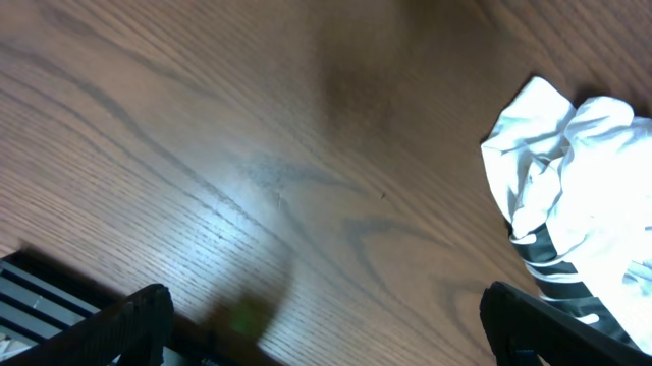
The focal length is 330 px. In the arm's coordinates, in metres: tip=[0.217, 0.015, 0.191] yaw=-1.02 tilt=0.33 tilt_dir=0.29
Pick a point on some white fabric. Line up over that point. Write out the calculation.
White fabric: at (566, 156)
Spot straight below the gripper: (306, 189)
Offset right in the image: about 0.238 m
Offset up in the image: about 0.034 m
Image right, in the arm's axes = (cos(yaw), sin(yaw)) = (cos(-1.02), sin(-1.02)) = (0.523, -0.852)
Image up, in the arm's axes = (-sin(yaw), cos(yaw)) = (0.852, 0.523)
Move = offset right * image right + offset up * image up = 0.238 * (0.523, -0.852) + 0.034 * (0.852, 0.523) = (0.153, -0.185) m
Goal = tip + move = (0.217, 0.015) + (0.153, -0.185) = (0.370, -0.170) m
Distance to move = sqrt(0.153^2 + (-0.185)^2) = 0.240 m
Already lined up (within 0.02 m)? 0.240 >= 0.02, so no
